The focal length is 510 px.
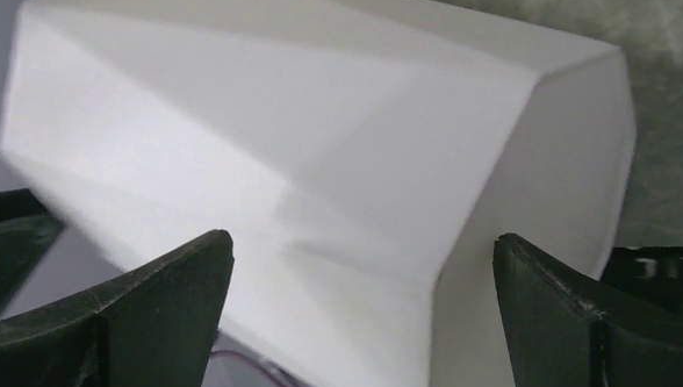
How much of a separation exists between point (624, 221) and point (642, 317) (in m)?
0.181

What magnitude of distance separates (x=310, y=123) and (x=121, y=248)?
0.139 meters

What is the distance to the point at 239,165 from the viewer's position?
6.78 inches

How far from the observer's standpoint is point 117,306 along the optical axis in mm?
91

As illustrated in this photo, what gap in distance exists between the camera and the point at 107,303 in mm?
92

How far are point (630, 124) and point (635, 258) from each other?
0.242 ft

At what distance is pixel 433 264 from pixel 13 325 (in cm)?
8.8

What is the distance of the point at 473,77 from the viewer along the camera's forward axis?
0.477 feet

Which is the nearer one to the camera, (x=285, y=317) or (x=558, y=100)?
(x=558, y=100)

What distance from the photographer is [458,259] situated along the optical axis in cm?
13.2

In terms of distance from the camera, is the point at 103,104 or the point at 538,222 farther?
the point at 103,104

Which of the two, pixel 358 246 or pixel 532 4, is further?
pixel 532 4

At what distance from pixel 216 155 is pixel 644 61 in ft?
0.600

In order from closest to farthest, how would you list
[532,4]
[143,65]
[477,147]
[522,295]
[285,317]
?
[522,295] → [477,147] → [285,317] → [143,65] → [532,4]

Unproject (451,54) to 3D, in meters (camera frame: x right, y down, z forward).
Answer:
(0.035, -0.044, 0.154)

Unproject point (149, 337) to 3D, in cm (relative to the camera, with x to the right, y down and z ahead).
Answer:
(-3.6, 2.7, 10.0)

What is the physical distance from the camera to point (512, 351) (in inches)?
4.81

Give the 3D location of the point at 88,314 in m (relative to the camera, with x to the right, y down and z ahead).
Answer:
(-0.041, 0.020, 0.086)

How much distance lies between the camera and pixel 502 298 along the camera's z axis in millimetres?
131

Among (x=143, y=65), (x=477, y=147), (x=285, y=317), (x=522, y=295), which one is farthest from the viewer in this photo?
(x=143, y=65)

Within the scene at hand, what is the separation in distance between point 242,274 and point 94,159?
0.104 metres

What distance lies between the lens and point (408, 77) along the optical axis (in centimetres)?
15.3

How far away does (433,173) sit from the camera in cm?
13.5
